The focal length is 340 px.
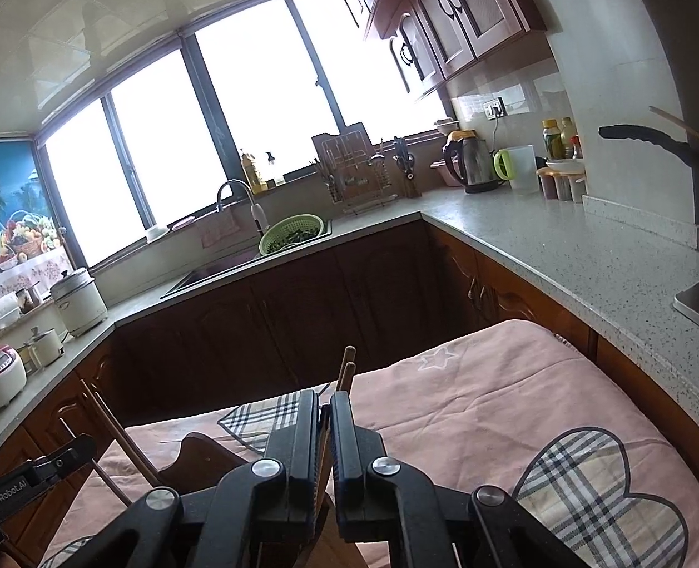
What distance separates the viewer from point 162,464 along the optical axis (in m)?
0.38

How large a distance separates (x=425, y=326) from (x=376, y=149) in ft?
3.05

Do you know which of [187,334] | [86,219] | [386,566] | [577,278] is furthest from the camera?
[86,219]

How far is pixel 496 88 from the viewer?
1.31 metres

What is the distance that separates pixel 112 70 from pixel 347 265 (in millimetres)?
1916

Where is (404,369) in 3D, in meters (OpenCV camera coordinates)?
(0.077, 0.115, 0.456)

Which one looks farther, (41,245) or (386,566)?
(41,245)

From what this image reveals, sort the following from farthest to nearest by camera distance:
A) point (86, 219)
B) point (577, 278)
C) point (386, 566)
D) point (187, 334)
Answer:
point (86, 219)
point (187, 334)
point (577, 278)
point (386, 566)

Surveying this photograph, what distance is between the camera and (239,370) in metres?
1.49

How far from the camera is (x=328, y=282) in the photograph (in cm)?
139.8

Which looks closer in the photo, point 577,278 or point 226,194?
point 577,278

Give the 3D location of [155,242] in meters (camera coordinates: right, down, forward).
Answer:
(-1.139, -0.264, 1.787)

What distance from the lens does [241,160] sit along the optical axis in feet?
5.62

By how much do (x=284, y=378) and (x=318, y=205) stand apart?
0.92 meters

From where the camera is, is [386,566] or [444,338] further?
[444,338]

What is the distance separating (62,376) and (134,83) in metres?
1.75

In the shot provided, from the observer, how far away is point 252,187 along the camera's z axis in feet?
5.71

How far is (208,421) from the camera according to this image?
18.04 inches

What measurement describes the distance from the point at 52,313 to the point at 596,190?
89.34 inches

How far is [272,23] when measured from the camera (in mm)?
1557

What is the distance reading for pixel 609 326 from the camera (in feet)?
1.03

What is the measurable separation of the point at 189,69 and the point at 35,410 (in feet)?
6.21

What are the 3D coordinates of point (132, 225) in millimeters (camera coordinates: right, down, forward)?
(-1367, -400, 1841)
